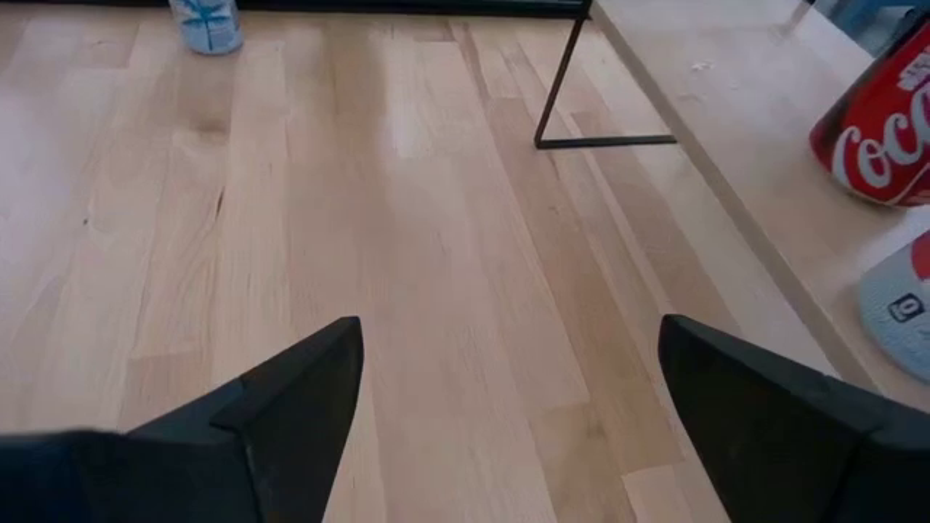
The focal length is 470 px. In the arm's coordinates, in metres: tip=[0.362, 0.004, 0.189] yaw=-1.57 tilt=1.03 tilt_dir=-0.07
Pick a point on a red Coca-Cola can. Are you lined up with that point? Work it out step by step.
Red Coca-Cola can: at (869, 135)
Spot straight below the gripper: (440, 504)
Gap right in the image ≈ 0.185 m
Gap up in the image ≈ 0.129 m
Image right, in the arm's axes = (cos(yaw), sin(yaw)) = (cos(-1.57), sin(-1.57)) = (0.001, -1.000)
Image up, in the arm's axes = (-sin(yaw), cos(yaw)) = (1.000, 0.001)
Move = gap right * image right + gap up * image up = 0.185 * (0.001, -1.000) + 0.129 * (1.000, 0.001) = (0.129, -0.185) m
New position = tip + move = (0.362, 0.004) + (0.129, -0.185) = (0.491, -0.181) m
Length of the move = sqrt(0.129^2 + (-0.185)^2) = 0.226 m
Lined up (within 0.02 m)? 0.226 >= 0.02, so no
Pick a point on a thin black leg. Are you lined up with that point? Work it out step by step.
Thin black leg: at (654, 138)
Spot straight below the gripper: (440, 504)
Gap right in the image ≈ 0.210 m
Gap up in the image ≈ 0.345 m
Image right, in the arm's axes = (cos(yaw), sin(yaw)) = (cos(-1.57), sin(-1.57)) = (0.001, -1.000)
Image up, in the arm's axes = (-sin(yaw), cos(yaw)) = (1.000, 0.001)
Move = gap right * image right + gap up * image up = 0.210 * (0.001, -1.000) + 0.345 * (1.000, 0.001) = (0.345, -0.210) m
New position = tip + move = (0.362, 0.004) + (0.345, -0.210) = (0.707, -0.206) m
Length of the move = sqrt(0.345^2 + (-0.210)^2) = 0.404 m
Lined up (within 0.02 m)? 0.404 >= 0.02, so no
